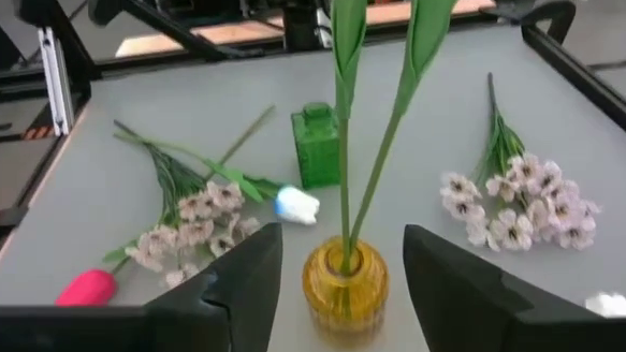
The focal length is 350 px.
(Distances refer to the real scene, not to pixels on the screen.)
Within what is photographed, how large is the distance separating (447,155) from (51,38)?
1.873ft

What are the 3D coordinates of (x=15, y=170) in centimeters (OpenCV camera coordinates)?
(-148.7, -3.0, 171.5)

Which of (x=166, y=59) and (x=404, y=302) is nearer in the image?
(x=404, y=302)

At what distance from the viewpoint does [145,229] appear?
37.1 cm

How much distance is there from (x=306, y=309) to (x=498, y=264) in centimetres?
17.6

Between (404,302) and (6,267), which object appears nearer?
(404,302)

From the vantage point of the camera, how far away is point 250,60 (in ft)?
1.861

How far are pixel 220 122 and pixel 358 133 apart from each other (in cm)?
18.9

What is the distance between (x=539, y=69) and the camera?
499 millimetres

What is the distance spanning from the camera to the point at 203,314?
49mm

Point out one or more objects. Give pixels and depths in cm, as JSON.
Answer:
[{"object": "yellow vase", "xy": [343, 288], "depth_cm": 21.6}]

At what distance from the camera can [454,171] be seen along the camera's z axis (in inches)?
15.24

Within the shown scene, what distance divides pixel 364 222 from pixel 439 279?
0.273 m

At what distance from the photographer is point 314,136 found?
353 millimetres

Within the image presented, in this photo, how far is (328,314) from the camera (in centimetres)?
22.5

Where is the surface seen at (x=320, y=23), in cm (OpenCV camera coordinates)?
(1.2, -23.8, 53.7)

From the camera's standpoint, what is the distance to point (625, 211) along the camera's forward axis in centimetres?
33.1

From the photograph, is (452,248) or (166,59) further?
(166,59)
